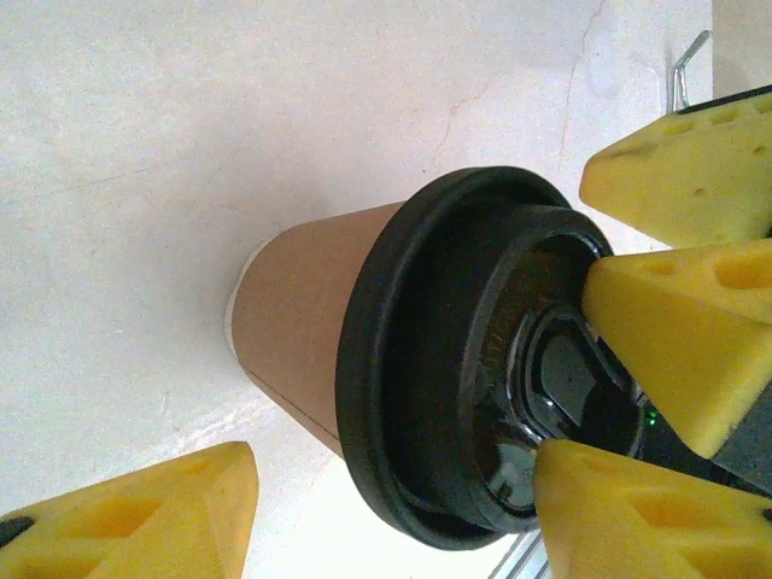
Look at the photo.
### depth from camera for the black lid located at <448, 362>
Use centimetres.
8.0 cm.

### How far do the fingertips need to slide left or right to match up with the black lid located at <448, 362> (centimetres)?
0.9 cm to the right.

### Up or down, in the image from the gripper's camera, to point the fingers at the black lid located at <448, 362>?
The gripper should go up.

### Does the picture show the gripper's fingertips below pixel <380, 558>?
No.

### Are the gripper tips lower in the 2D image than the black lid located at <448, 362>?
Yes.

